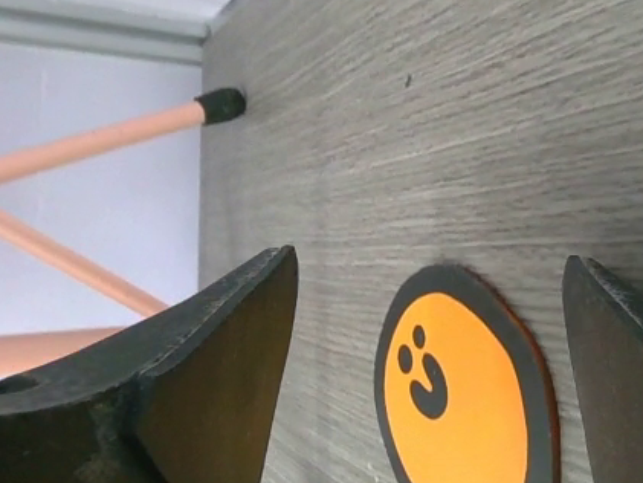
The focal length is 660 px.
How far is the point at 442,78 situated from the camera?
0.654 ft

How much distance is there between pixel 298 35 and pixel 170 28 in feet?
0.79

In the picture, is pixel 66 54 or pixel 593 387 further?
pixel 66 54

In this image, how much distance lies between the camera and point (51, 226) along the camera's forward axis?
533 millimetres

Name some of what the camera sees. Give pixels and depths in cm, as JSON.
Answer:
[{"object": "black-and-orange coaster", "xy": [466, 408], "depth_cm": 18.5}]

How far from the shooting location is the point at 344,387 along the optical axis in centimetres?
26.6

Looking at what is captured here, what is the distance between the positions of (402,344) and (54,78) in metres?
0.42

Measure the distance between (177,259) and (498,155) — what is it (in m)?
0.42

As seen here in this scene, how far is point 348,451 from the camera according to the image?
262 millimetres

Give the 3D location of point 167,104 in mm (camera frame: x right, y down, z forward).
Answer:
(-124, -113, 564)

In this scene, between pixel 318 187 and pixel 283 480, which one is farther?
pixel 283 480

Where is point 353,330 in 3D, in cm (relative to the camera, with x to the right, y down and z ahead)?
(1.3, 3.4, 25.8)

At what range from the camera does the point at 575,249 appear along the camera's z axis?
14.7 centimetres

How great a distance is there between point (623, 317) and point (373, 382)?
15.1 centimetres

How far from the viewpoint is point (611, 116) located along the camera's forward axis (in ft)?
0.44

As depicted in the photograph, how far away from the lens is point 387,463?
0.767ft

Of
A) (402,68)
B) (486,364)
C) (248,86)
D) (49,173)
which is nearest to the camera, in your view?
(486,364)

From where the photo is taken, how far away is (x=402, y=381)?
221 mm
